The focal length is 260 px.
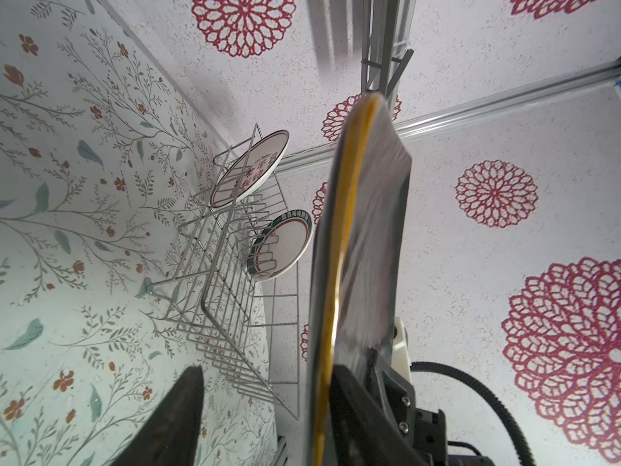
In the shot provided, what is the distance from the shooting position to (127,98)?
1.069 ft

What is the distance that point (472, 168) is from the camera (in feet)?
2.584

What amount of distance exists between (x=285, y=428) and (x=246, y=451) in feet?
0.776

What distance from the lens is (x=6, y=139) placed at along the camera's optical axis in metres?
0.176

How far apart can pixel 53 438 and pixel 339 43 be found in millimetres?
662

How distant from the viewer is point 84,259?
227 millimetres

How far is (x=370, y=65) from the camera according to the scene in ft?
1.428

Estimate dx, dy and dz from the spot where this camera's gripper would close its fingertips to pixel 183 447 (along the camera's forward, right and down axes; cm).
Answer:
(-3.9, -1.0, -0.6)

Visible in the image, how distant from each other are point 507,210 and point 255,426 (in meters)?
0.777

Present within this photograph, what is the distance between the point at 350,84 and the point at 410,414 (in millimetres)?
607

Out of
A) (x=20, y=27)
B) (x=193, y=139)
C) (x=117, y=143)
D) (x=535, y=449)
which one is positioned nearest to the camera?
(x=20, y=27)

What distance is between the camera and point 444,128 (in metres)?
0.814

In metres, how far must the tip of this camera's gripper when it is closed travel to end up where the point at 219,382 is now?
0.423

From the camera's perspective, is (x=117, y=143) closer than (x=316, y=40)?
Yes

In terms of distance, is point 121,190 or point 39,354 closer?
point 39,354

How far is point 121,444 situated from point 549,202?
0.952 m

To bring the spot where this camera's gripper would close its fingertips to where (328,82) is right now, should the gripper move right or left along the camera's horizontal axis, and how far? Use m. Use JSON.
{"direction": "right", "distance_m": 0.052}

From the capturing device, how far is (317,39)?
0.502m

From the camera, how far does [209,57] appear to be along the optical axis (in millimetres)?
475

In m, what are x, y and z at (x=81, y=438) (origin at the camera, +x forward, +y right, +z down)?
(0.202, -0.204, 0.173)

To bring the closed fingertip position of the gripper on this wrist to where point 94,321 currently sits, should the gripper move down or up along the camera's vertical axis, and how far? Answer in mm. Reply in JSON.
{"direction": "down", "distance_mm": 34}

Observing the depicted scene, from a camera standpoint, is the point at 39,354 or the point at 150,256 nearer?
the point at 39,354

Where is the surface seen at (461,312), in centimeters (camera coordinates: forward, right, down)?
(72.0, 36.2, 18.4)

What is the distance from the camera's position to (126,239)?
28.4cm

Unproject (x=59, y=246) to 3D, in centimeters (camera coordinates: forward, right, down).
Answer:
(20.6, -23.3, 1.2)

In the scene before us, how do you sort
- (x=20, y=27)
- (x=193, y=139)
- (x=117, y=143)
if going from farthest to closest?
(x=193, y=139) → (x=117, y=143) → (x=20, y=27)

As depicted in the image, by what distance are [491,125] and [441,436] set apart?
0.800 m
